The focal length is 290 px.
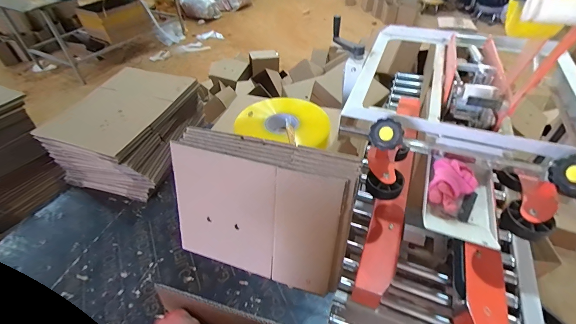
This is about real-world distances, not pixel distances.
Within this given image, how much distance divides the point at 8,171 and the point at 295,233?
3.853 feet

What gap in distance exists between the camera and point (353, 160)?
0.591m

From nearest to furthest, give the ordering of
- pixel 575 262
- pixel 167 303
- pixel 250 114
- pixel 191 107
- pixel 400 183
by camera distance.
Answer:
pixel 167 303
pixel 400 183
pixel 250 114
pixel 191 107
pixel 575 262

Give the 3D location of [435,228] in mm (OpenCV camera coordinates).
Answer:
(266, 119, 522)

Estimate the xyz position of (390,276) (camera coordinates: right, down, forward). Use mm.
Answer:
(236, 264, 667)

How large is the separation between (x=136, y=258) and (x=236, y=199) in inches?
12.59

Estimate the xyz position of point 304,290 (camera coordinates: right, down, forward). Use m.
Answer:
(0.040, 0.317, 0.713)

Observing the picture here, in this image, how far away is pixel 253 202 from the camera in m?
0.872

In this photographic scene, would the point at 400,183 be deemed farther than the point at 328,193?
Yes

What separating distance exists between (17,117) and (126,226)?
586 mm

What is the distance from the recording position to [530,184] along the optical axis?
608 millimetres

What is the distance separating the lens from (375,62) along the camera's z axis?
0.900 metres

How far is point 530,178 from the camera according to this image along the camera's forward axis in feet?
2.022

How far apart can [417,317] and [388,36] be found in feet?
2.868

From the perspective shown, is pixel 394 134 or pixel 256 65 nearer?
pixel 394 134

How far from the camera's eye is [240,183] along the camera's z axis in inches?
32.73

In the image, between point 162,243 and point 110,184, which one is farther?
point 110,184

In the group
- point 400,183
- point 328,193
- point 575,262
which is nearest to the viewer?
point 328,193

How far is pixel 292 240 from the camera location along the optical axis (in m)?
0.691

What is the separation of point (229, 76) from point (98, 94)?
172.8 centimetres

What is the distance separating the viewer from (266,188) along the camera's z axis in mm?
854

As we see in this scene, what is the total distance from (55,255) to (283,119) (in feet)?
2.537

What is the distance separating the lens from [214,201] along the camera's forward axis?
32.91 inches
